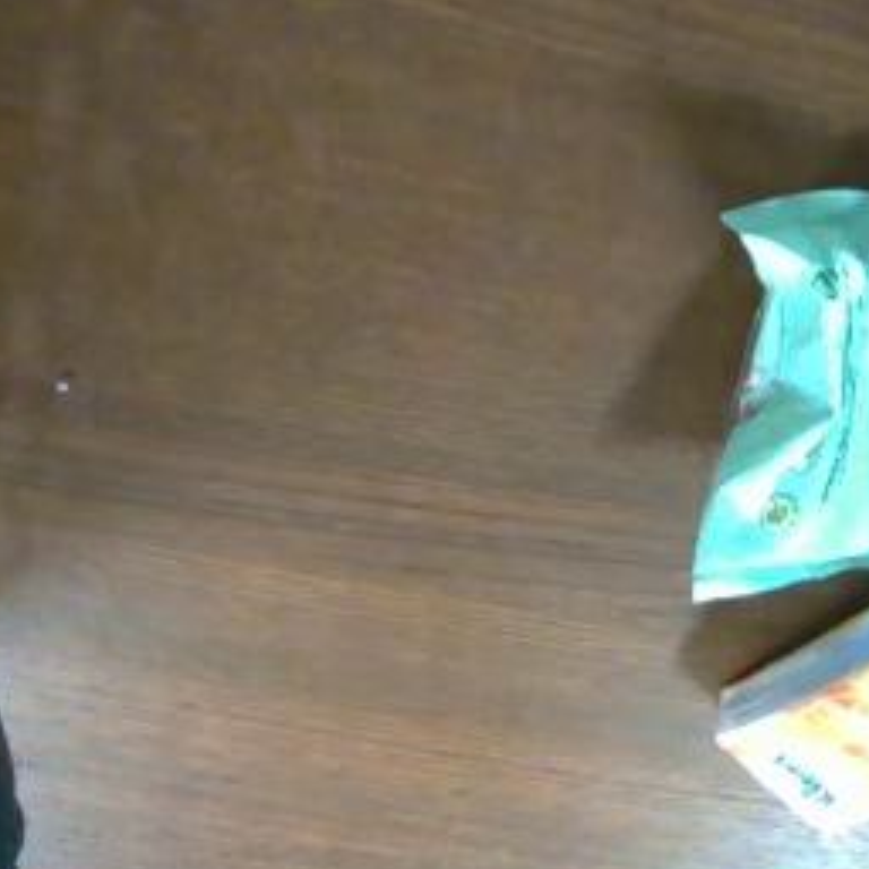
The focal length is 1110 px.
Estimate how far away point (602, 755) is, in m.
0.37
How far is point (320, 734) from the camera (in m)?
0.37
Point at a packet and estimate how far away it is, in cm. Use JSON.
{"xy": [809, 517], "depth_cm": 31.7}
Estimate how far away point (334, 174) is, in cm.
33.5
